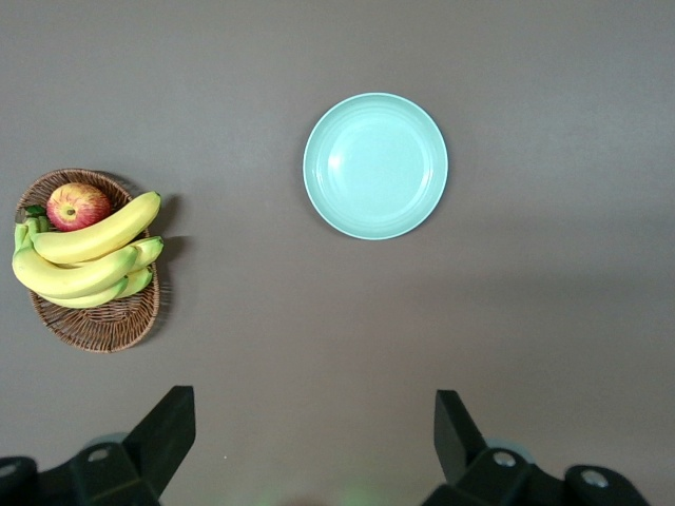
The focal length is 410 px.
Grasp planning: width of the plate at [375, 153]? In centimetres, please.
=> roughly 19.9 cm
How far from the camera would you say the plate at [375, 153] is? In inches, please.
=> roughly 22.6 in
